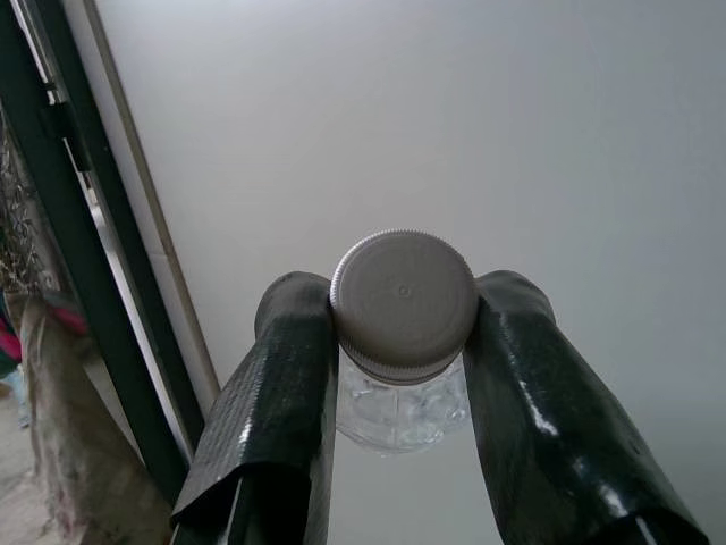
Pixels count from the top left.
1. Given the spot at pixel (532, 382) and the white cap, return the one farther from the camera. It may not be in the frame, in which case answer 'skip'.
white cap
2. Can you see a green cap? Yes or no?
no
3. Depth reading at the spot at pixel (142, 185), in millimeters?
601
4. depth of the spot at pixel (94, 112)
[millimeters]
601
